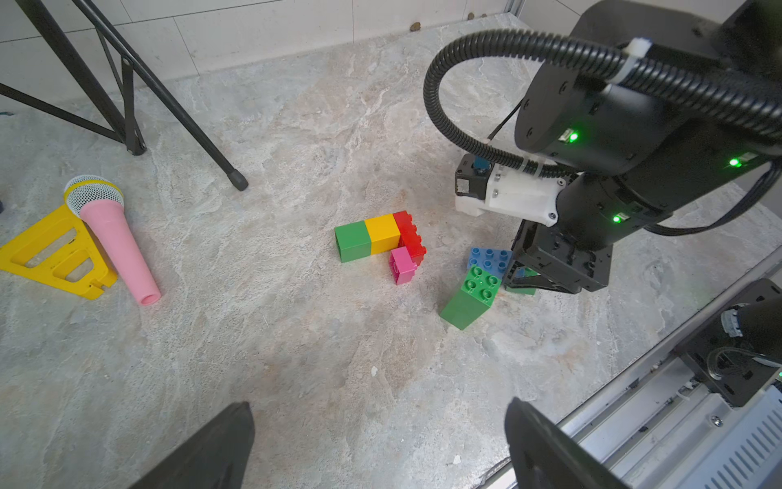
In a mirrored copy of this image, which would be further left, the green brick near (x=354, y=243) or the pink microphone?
The green brick
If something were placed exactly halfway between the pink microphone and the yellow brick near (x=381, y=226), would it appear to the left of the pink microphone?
No
